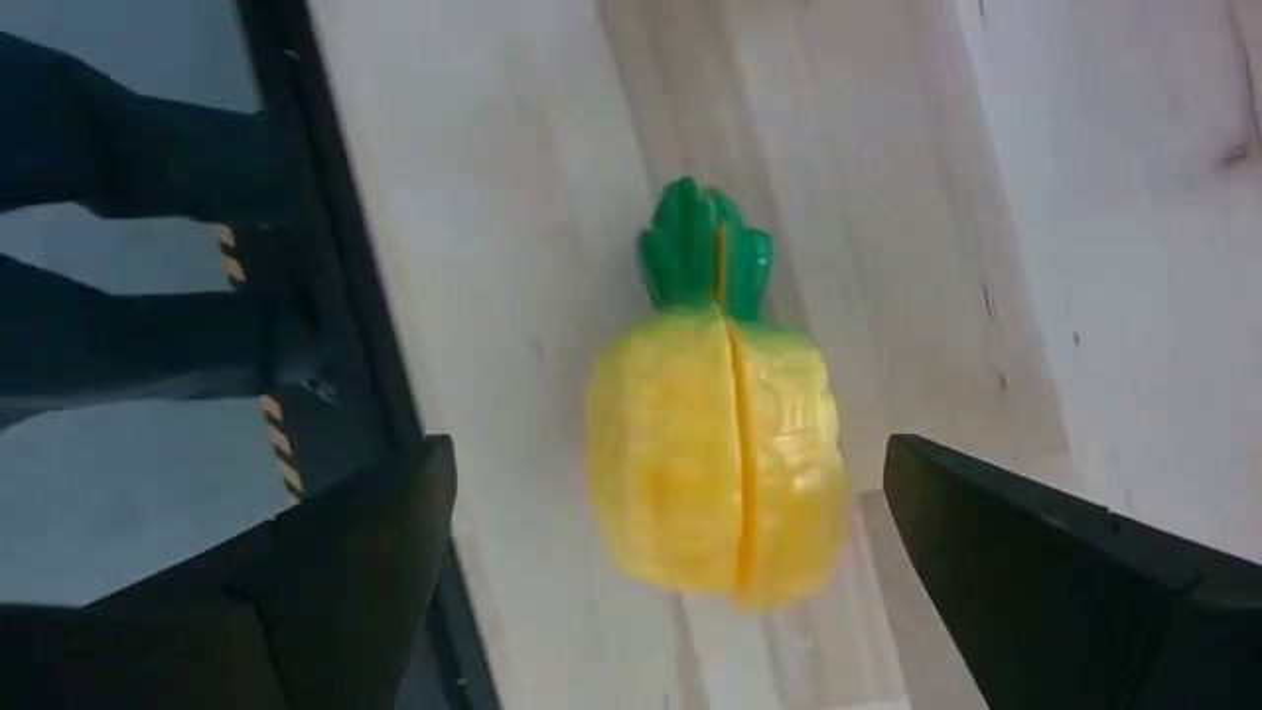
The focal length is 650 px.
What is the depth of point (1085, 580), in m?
0.068
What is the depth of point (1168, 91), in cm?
12.2
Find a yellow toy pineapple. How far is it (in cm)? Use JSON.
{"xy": [714, 468], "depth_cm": 11.2}
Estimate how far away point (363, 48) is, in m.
0.155
